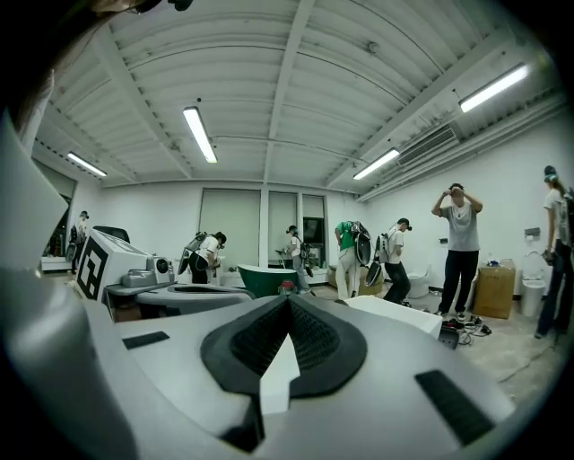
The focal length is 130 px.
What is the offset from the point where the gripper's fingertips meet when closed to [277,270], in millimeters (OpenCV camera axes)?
(-245, 879, 2755)

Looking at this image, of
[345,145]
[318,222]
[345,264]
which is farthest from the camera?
[318,222]

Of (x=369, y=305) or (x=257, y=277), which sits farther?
(x=257, y=277)

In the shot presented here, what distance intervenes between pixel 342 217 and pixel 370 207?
1089mm

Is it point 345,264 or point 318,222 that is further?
point 318,222

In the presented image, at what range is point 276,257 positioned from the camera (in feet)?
11.549

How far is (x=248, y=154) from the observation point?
2544mm

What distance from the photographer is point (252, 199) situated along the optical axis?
3.544m

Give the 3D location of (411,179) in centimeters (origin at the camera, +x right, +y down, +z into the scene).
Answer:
(297.8, -119.0, 253.4)

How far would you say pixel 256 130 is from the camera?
1.949 meters

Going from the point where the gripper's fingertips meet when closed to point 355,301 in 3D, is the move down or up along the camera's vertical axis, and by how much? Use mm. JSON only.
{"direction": "down", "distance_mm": 630}

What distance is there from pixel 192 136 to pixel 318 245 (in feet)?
12.970

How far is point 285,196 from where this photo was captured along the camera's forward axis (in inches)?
149.24

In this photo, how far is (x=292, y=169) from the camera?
3.184m

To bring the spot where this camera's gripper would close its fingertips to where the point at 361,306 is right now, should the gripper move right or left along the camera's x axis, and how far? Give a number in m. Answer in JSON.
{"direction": "right", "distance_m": 0.684}

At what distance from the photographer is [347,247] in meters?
1.990

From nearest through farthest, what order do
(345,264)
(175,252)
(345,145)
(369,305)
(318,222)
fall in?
(369,305) < (345,264) < (345,145) < (175,252) < (318,222)

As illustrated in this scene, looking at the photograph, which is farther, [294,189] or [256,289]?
[294,189]

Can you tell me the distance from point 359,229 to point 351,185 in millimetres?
2462

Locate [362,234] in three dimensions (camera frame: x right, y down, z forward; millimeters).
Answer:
(1122, 92, 1916)

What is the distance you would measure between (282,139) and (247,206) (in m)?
1.913

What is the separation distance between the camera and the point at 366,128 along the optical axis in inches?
69.84

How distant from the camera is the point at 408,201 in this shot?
2.694 m

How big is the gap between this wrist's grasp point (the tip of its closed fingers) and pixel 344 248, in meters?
2.113

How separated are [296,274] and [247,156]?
2762mm

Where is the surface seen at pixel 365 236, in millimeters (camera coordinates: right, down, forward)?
(1171, 134, 1917)

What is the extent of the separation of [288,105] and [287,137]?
2.083ft
